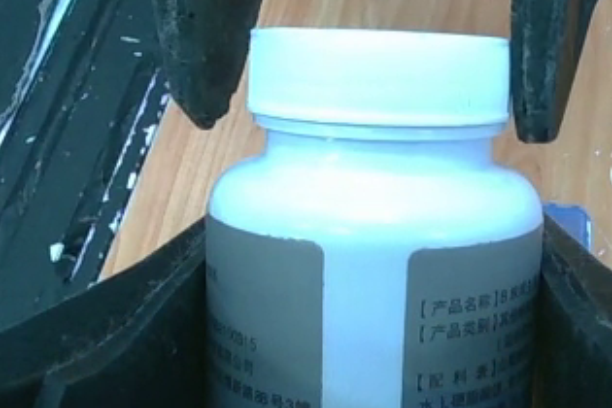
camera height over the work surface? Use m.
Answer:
0.327
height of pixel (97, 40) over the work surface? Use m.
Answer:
0.000
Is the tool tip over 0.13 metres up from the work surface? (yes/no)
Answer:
Yes.
